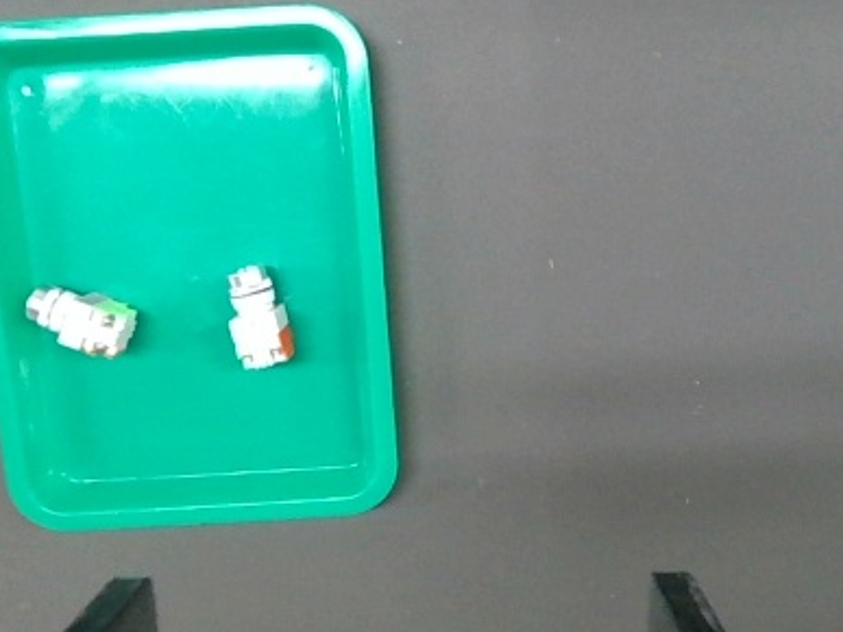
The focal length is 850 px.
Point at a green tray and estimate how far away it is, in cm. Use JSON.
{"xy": [144, 155], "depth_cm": 55.8}
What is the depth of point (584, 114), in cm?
55.7
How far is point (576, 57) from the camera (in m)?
0.551
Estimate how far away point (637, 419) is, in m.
0.594
